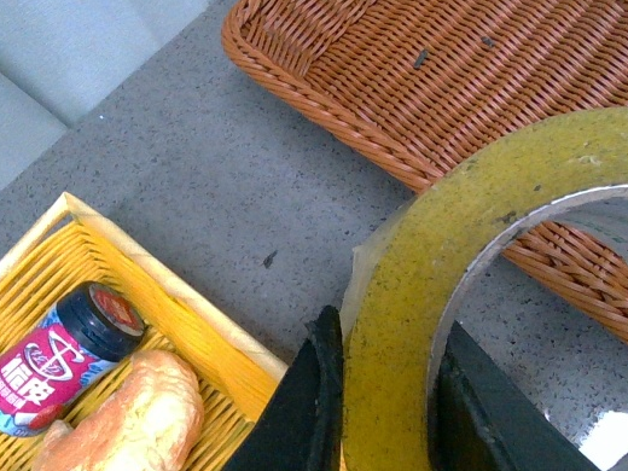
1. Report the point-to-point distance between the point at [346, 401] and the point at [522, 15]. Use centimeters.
32.4 centimeters
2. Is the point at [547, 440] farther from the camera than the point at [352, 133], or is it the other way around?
the point at [352, 133]
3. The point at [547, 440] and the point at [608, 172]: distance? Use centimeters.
4.8 centimeters
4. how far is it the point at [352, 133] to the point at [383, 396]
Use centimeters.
18.5 centimeters
